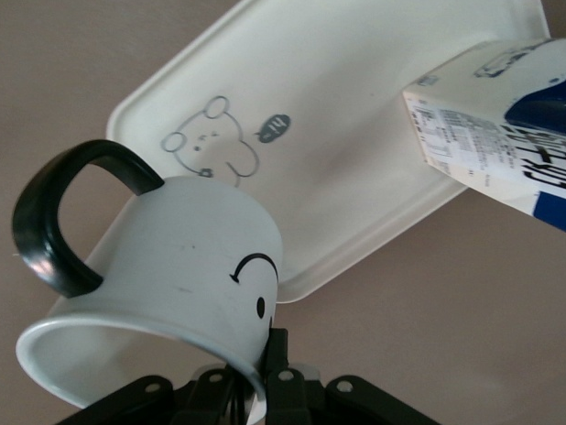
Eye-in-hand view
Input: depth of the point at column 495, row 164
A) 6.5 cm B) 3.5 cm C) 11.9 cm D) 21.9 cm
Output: D) 21.9 cm
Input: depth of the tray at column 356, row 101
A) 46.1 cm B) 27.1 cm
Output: B) 27.1 cm
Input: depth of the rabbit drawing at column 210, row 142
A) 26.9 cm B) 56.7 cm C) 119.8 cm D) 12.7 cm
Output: A) 26.9 cm
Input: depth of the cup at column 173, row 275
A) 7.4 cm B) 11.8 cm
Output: B) 11.8 cm
